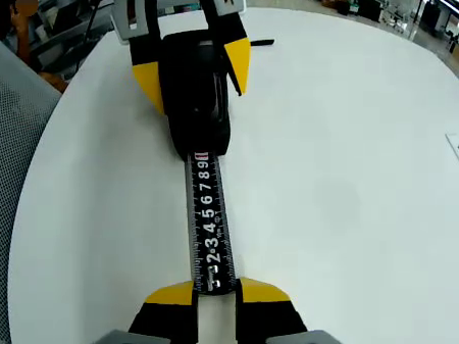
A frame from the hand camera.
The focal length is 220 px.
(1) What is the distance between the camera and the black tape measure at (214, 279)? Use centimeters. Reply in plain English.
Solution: The black tape measure at (214, 279) lies at roughly 11.2 cm from the camera.
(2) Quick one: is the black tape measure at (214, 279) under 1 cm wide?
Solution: no
